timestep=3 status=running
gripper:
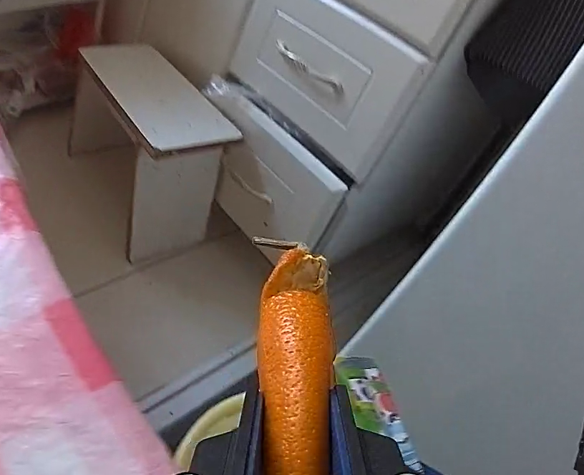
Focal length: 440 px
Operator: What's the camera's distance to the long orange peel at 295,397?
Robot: 10.8 cm
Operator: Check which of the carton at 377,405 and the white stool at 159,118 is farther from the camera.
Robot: the white stool
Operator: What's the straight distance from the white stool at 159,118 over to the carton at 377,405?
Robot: 57.6 cm
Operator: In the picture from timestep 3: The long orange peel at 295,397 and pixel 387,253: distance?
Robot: 99.9 cm
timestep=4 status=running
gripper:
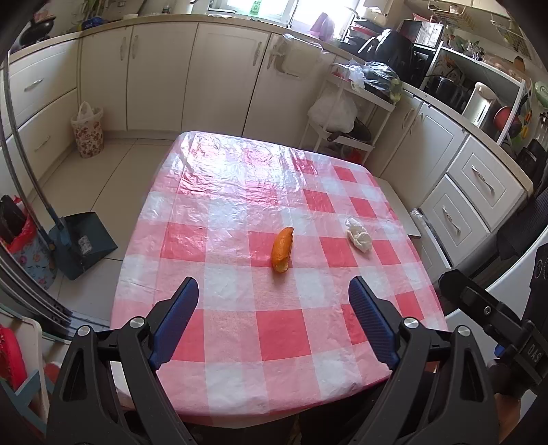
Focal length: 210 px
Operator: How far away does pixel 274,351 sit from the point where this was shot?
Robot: 18.5 cm
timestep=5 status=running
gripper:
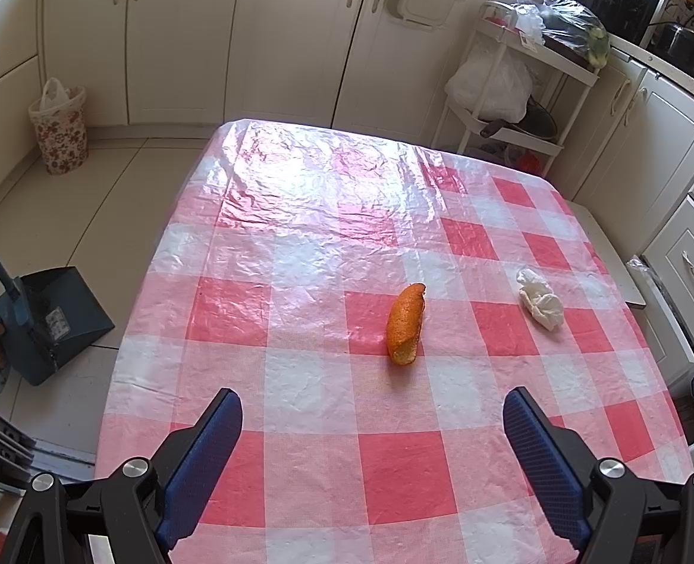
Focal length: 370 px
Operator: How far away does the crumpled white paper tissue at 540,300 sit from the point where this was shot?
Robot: 30.1 cm
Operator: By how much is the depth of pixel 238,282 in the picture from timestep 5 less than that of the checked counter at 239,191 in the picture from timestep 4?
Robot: 7.2 cm
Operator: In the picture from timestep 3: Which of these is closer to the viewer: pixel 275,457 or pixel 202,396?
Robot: pixel 275,457
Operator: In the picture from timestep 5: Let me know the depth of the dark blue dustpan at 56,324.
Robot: 60.0 cm
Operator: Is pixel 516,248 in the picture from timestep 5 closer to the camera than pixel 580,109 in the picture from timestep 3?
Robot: no
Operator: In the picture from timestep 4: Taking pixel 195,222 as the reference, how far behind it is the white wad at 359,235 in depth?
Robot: 5.8 cm
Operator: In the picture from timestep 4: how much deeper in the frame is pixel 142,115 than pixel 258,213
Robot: 62.1 cm
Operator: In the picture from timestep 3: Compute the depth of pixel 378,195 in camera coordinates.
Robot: 73.6 cm
